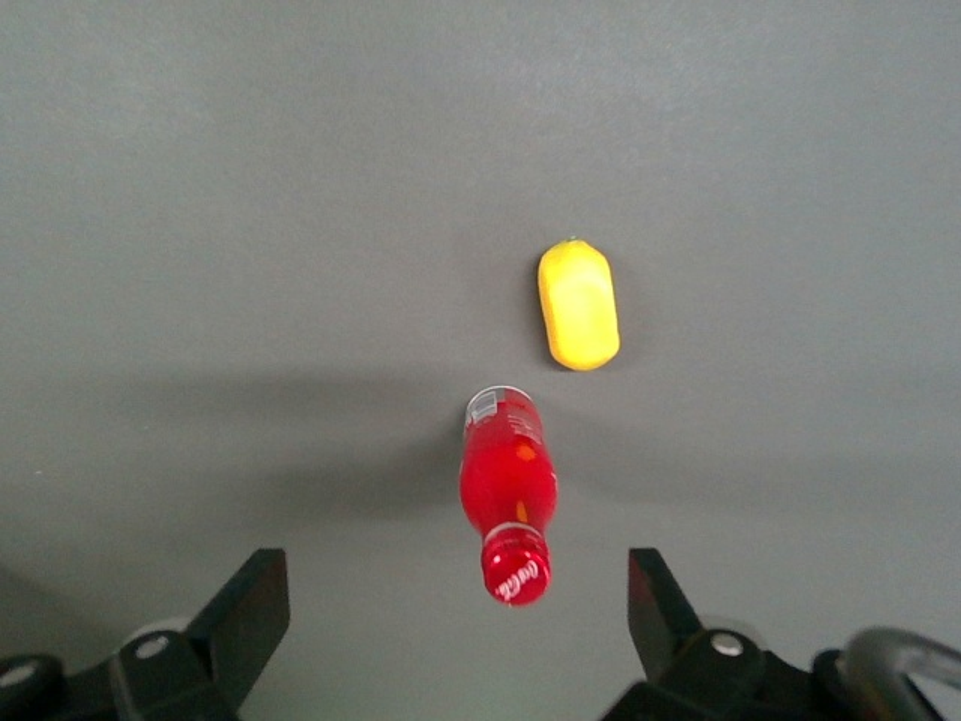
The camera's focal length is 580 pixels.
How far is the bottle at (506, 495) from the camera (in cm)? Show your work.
Real span ≈ 4.7 cm
Edge pixels: (461, 495), (556, 495)
Apparent span = 556 - 461 = 95 px
Distance from the camera = focal length * real span / apparent span = 580 * 4.7 / 95 = 28.7 cm
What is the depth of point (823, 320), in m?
0.396
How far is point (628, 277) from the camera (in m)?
0.385
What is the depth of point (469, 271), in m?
0.382
